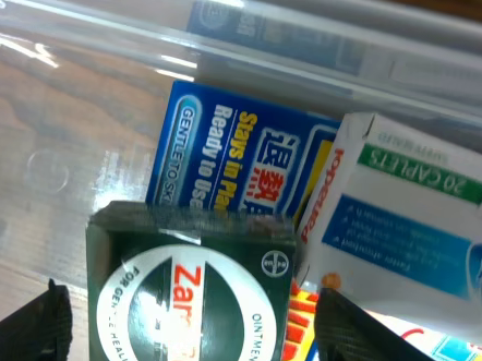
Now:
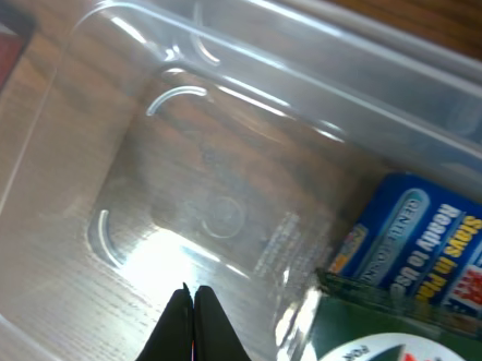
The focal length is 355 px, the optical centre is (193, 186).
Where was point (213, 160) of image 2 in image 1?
[26, 113]
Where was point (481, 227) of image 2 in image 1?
[255, 122]
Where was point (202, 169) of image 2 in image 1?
[18, 125]
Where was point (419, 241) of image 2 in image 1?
[204, 150]
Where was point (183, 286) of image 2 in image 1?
[34, 249]
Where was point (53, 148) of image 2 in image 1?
out of view
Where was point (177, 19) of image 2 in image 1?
out of view
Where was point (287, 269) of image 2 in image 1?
hidden
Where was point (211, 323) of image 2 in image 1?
on the gripper
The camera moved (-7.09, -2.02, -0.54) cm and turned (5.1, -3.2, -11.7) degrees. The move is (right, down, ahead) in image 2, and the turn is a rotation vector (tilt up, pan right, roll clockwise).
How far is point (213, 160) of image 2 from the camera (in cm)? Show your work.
Match in image 1: (26, 113)
Lens distortion: small
Without the rotation = (26, 113) rotated by (-5.1, 3.2, 11.7) degrees = (66, 118)
Parallax in x = 66 - 213 = -147 px
Pixels from centre = 66 - 193 = -127 px
Depth = (focal length × move right - pixels from centre × move ahead) / parallax = (355 × (-7.09) - (-127) × (-0.54)) / (-147) = (-2516.95 - 68.58) / (-147) = -2585.53 / (-147) = 17.6 cm
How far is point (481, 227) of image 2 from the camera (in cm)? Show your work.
Match in image 1: (255, 122)
Lens distortion: small
Without the rotation = (255, 122) rotated by (-5.1, 3.2, 11.7) degrees = (283, 169)
Parallax in x = 283 - 481 = -198 px
Pixels from centre = 283 - 193 = 90 px
Depth = (focal length × move right - pixels from centre × move ahead) / parallax = (355 × (-7.09) - 90 × (-0.54)) / (-198) = (-2516.95 - (-48.6)) / (-198) = -2468.35 / (-198) = 12.5 cm
